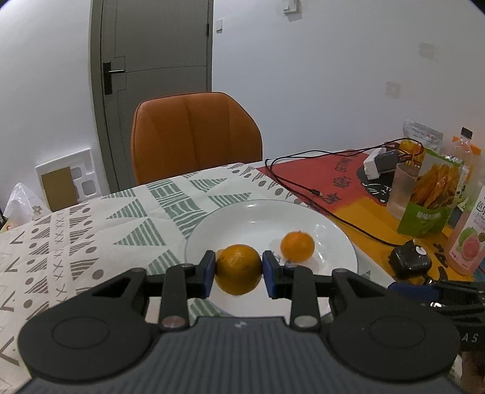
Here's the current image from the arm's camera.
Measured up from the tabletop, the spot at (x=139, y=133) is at 5.9 centimetres.
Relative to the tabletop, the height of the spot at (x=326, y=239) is 2.6 centimetres.
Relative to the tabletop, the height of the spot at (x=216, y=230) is 2.5 centimetres.
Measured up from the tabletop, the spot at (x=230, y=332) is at 15.7 centimetres.
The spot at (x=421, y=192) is 9.0 centimetres above the tabletop.
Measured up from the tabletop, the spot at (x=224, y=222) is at 2.8 centimetres.
